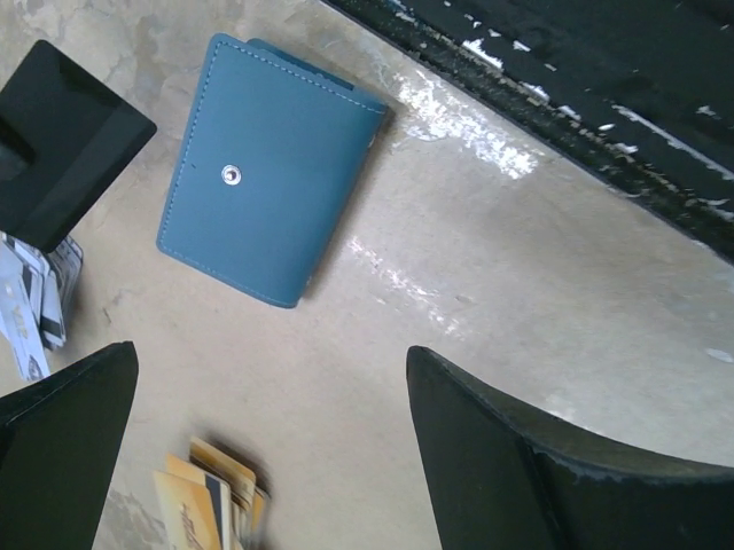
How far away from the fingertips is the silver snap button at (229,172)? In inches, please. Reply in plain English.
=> Measured at the fingertips, my distance to the silver snap button at (229,172) is 3.9 in.
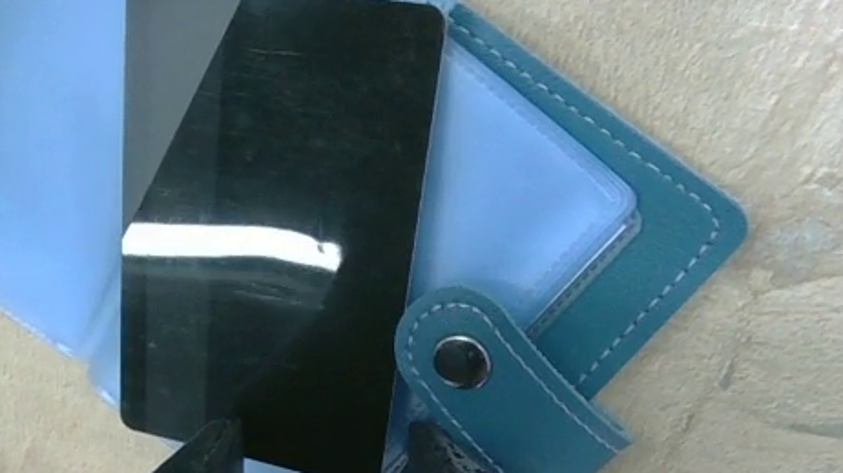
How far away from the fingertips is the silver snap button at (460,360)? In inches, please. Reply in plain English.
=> Measured at the fingertips, my distance to the silver snap button at (460,360) is 1.3 in.
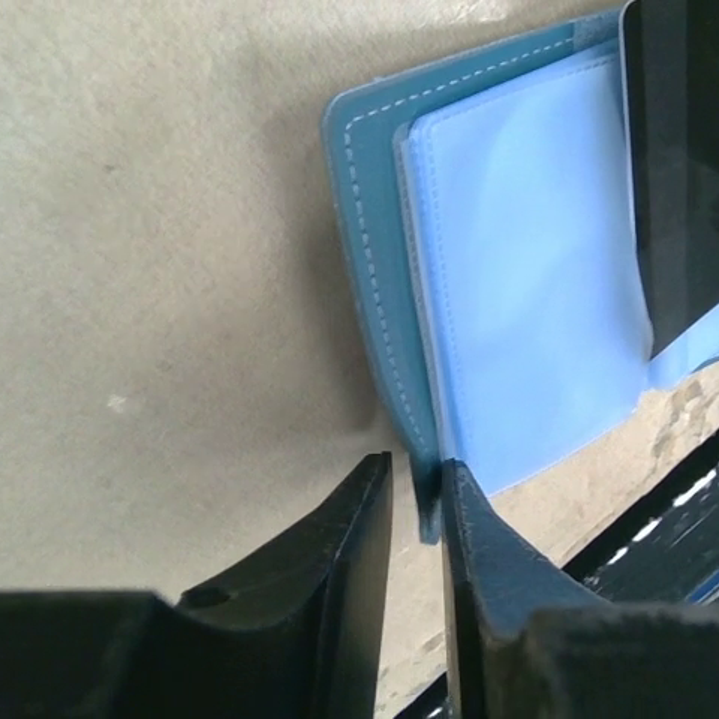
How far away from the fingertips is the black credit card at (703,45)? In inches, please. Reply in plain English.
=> Measured at the fingertips, my distance to the black credit card at (703,45) is 4.3 in.
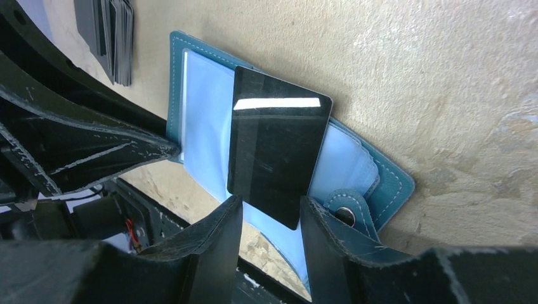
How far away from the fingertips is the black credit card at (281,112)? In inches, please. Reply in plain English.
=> Measured at the fingertips, my distance to the black credit card at (281,112) is 1.9 in.
